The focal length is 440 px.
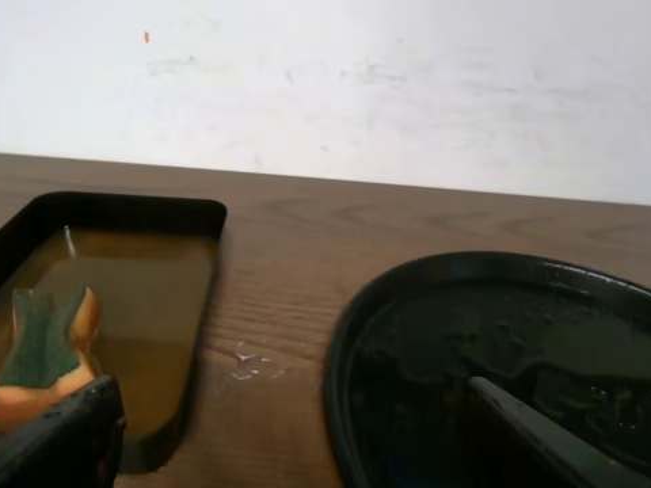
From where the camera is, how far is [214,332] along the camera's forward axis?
33.8 centimetres

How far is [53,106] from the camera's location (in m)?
0.556

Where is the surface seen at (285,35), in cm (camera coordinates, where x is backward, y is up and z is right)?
(-52.5, 25.0, -4.9)

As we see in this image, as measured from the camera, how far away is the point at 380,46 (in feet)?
1.756

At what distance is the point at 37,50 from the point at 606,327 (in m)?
0.690

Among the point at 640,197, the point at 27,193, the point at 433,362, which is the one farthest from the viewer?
the point at 640,197

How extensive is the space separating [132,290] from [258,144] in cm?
29.7

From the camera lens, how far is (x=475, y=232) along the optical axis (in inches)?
20.83

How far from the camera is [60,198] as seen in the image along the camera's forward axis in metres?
0.413

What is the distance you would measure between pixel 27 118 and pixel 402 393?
589mm

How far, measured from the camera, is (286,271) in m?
0.418

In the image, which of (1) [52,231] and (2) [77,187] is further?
(2) [77,187]

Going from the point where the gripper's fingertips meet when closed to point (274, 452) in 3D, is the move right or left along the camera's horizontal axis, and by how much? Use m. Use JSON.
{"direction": "left", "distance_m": 0.022}

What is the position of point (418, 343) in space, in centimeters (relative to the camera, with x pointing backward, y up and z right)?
(-34.9, -7.8, 7.1)

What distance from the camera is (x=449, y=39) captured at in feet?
1.754

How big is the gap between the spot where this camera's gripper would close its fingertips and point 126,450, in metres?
0.169

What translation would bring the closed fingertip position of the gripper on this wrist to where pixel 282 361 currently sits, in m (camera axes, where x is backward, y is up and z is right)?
(-0.226, -0.052, -0.023)

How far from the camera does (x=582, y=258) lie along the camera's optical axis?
506 millimetres

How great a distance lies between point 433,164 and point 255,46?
0.280 metres

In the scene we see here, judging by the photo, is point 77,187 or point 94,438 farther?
point 77,187

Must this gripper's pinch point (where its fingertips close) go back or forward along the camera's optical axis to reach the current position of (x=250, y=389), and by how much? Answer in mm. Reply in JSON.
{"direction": "forward", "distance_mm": 200}

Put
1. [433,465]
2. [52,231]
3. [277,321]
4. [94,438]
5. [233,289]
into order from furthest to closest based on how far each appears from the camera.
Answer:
1. [52,231]
2. [233,289]
3. [277,321]
4. [433,465]
5. [94,438]

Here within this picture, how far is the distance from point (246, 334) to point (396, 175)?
0.362 metres

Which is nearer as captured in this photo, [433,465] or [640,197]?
[433,465]

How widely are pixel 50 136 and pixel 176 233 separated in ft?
0.973

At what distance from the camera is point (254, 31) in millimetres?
521

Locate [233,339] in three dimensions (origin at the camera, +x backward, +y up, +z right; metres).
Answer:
(-0.333, -0.073, -0.071)
